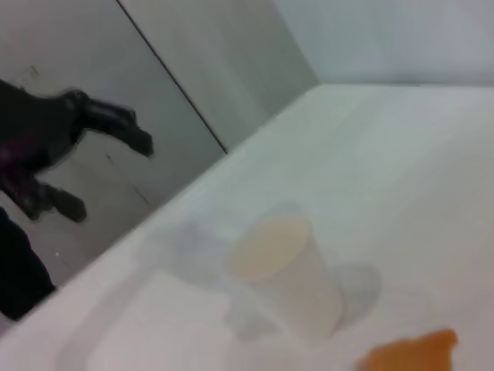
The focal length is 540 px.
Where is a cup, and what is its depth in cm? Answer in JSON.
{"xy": [291, 299], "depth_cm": 37.8}
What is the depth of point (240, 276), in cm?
37.9
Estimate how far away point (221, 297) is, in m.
0.509
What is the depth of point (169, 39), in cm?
117.3
